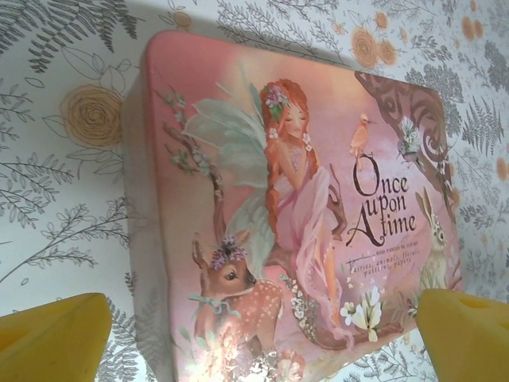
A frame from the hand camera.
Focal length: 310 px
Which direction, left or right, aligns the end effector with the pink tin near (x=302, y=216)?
It's right for the pink tin near (x=302, y=216).
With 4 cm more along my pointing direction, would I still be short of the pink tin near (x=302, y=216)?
Yes
